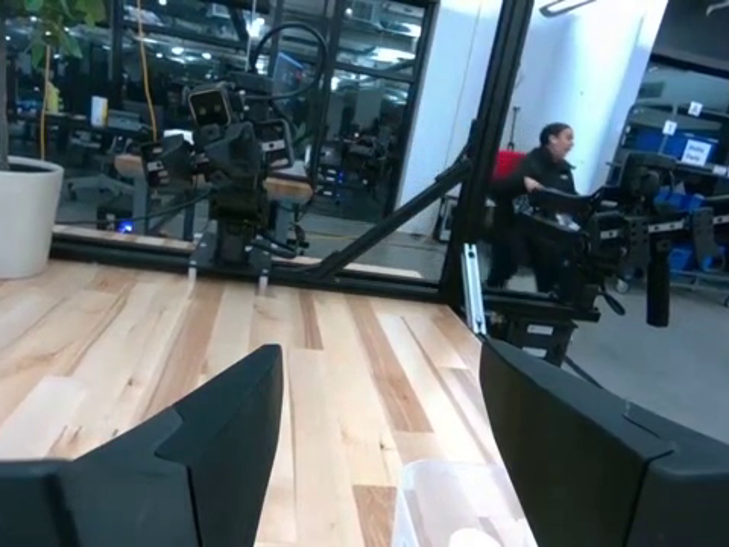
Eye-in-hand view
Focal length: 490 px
proximity winner pixel (599, 511) vs pixel (220, 120) = Pixel (599, 511).
pixel (333, 394) distance from lens = 19.2 inches.
distance pixel (220, 120) to pixel (599, 511) = 23.4 inches.
farther item, pixel (137, 315) vs pixel (649, 423) = Pixel (137, 315).
pixel (37, 306) distance from pixel (23, 333) = 2.9 inches.
pixel (23, 333) z-depth = 18.8 inches.
true distance pixel (137, 315) to pixel (333, 394) = 10.4 inches.
